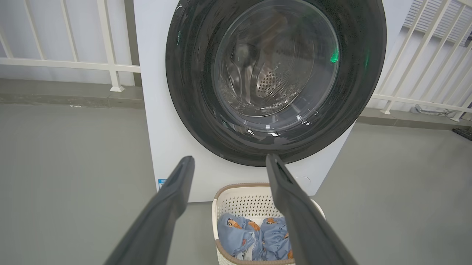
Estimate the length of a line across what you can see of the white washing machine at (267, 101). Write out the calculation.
Physical size ≈ 51.8 cm
Opposite edges: (144, 101), (367, 101)
Size in the image = 367 − 144 = 223 px
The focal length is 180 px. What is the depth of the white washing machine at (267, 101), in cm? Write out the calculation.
Depth = focal length × physical size / size in the image = 180 × 51.8 / 223 = 41.8 cm
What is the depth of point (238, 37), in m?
0.379
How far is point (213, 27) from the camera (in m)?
0.330
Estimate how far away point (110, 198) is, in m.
0.583
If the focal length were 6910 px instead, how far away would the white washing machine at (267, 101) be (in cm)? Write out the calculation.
Depth = focal length × physical size / size in the image = 6910 × 51.8 / 223 = 1605.1 cm
